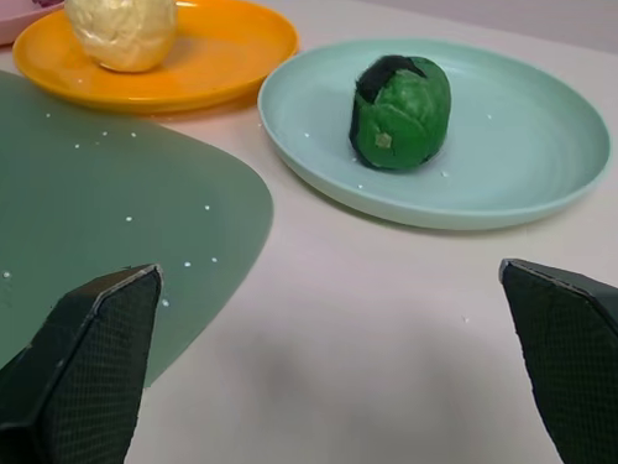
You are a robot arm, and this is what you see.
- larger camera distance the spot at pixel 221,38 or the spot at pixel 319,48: the spot at pixel 221,38
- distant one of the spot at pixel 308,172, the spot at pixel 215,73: the spot at pixel 215,73
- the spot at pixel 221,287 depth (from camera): 7.5 inches
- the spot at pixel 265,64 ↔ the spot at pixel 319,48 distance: 1.5 inches
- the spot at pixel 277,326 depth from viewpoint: 7.1 inches
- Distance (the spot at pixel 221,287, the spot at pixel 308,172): 2.9 inches
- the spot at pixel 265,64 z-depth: 13.3 inches
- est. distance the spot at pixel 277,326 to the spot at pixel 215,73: 8.4 inches
